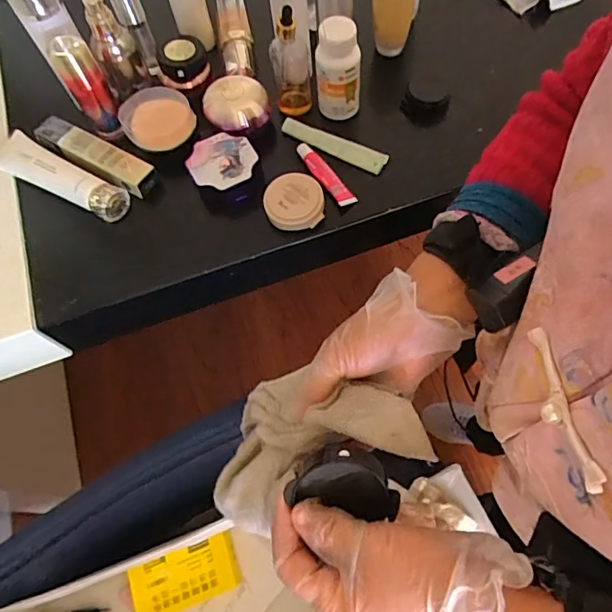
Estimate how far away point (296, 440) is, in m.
0.32
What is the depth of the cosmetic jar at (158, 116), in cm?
56.5
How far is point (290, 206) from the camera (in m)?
0.54
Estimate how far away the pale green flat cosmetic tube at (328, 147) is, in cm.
59.6
